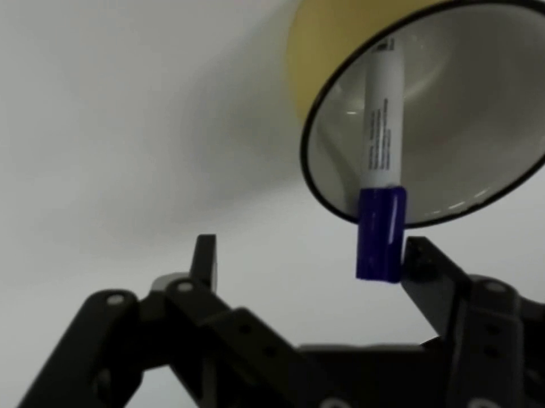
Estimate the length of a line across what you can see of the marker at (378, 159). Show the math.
Physical size ≈ 1.6 cm
Edge pixels: (362, 158), (401, 161)
Size in the image = √((401 - 362)² + (161 - 158)²) = 39 px
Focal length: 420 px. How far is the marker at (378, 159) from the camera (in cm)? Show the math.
Distance = focal length × physical size / size in the image = 420 × 1.6 / 39 = 17.2 cm
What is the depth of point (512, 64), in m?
0.16
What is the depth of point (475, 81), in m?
0.18
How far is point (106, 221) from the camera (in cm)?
30.0
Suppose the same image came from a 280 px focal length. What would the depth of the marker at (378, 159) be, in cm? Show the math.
Distance = focal length × physical size / size in the image = 280 × 1.6 / 39 = 11.5 cm
